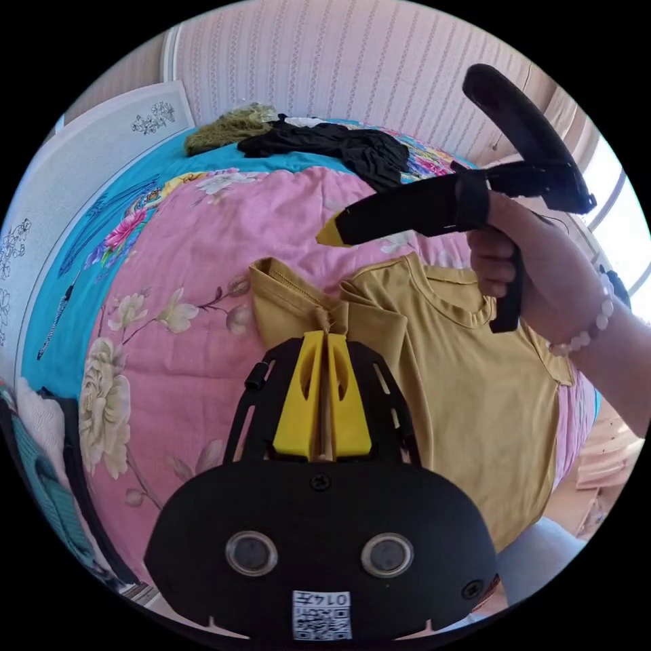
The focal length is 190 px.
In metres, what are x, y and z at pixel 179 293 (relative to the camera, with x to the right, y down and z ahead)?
(-0.207, -0.055, 0.215)

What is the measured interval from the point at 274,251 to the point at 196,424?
0.795 ft

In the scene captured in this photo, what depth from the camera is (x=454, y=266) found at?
1.047 feet

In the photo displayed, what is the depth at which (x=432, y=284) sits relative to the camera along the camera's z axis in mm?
291

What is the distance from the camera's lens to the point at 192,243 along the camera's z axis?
0.818ft

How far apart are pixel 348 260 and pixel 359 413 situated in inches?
9.52

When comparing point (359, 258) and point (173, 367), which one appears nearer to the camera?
point (173, 367)

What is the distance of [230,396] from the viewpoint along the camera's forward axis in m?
0.181

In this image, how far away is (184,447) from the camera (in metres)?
0.148

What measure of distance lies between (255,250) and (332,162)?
428 mm

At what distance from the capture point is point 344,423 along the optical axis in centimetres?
6.9

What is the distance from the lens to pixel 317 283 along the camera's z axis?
24.6 cm

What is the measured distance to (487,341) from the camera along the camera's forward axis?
0.262 meters

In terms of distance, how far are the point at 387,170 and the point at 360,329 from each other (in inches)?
21.79

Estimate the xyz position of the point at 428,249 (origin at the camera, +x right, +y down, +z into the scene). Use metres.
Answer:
(0.195, -0.161, 0.320)

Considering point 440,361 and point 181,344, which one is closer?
point 181,344

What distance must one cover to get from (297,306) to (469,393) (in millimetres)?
262

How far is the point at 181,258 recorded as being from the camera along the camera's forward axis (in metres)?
0.237

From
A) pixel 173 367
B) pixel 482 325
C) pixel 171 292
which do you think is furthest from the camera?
pixel 482 325

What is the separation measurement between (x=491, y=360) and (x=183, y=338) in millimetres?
459

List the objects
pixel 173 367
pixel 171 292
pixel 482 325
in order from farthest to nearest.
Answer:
pixel 482 325 → pixel 171 292 → pixel 173 367

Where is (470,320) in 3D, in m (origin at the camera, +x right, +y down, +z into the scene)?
(0.239, -0.020, 0.268)
